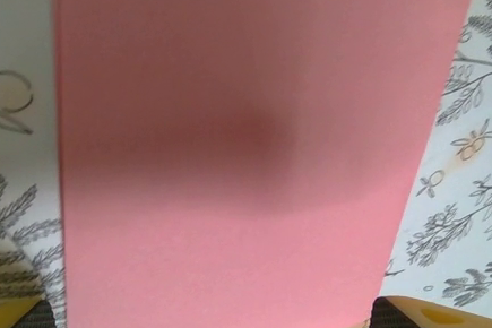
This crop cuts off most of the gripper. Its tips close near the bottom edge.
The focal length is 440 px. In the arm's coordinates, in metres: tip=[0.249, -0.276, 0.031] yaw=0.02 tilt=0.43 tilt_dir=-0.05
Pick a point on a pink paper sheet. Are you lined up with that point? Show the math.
Pink paper sheet: at (257, 33)
Going straight down, the gripper lands at: (185, 271)
Gap right in the picture ≈ 0.018 m
Gap up in the picture ≈ 0.055 m
Picture right, in the arm's axes = (cos(yaw), sin(yaw)) = (cos(0.02), sin(0.02)) = (1.000, 0.020)
Picture up, in the arm's axes = (-sin(yaw), cos(yaw)) = (-0.020, 1.000)
Move = gap right × picture right + gap up × picture up = 0.018 × (1.000, 0.020) + 0.055 × (-0.020, 1.000) = (0.017, 0.055) m
Target = tip + move = (0.249, -0.276) + (0.017, 0.055) = (0.266, -0.221) m
Length of the move = √(0.017² + 0.055²) = 0.058 m
Lined up (within 0.02 m)? 0.058 ≥ 0.02, so no
